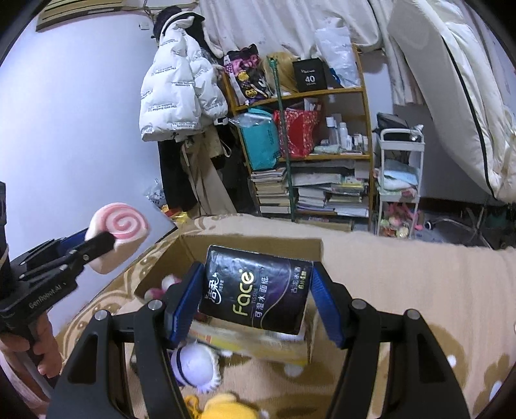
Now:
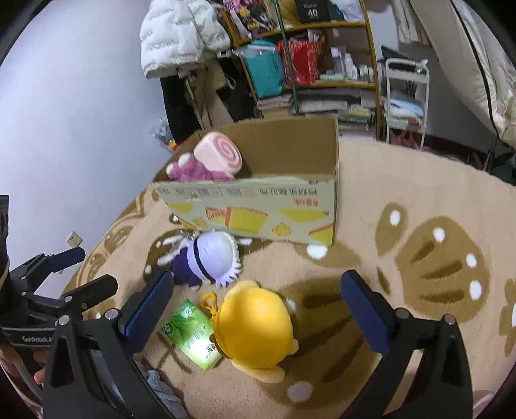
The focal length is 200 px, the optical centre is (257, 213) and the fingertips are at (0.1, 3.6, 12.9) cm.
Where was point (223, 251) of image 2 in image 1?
[203, 367]
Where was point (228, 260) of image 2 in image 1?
[208, 374]
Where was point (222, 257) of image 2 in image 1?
[203, 372]
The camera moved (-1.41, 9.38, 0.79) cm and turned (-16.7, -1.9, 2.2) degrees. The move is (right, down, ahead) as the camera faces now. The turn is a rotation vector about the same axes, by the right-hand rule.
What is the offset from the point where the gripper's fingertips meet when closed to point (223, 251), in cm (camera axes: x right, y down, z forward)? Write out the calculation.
Same point in image 1: (203, 367)
Lens distortion: too large to triangulate
Estimated depth ~ 24.4 cm
Right of the camera ~ -4.3 cm
Down from the camera ~ 4.7 cm
From the fingertips = (right, down, depth) - fingertips = (-4.3, 4.7, 24.4) - (0.1, 3.6, 12.9) = (-4.4, 1.1, 11.5) cm
Between the fingers? no
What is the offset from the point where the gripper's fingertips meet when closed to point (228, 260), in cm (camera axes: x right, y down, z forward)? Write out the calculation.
Same point in image 1: (208, 374)
Lens distortion: too large to triangulate
Estimated depth ~ 24.4 cm
Right of the camera ~ -3.6 cm
Down from the camera ~ 5.9 cm
From the fingertips = (right, down, depth) - fingertips = (-3.6, 5.9, 24.4) - (0.1, 3.6, 12.9) = (-3.7, 2.3, 11.5) cm
Between the fingers? no
